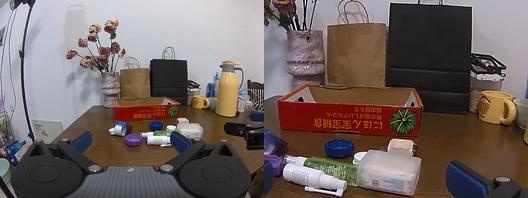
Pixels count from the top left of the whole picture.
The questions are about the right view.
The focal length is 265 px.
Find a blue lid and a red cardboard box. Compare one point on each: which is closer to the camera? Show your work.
Blue lid: pixel (338, 147), depth ≈ 46.1 cm
Red cardboard box: pixel (349, 118), depth ≈ 58.0 cm
Comparison: 46.1 < 58.0
Closer to the camera: blue lid
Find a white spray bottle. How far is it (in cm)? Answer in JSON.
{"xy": [311, 175], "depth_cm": 35.8}
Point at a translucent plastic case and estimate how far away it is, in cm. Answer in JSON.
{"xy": [391, 173], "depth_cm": 35.0}
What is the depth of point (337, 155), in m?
0.461
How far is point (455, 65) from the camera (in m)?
0.742
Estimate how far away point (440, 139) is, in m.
0.563
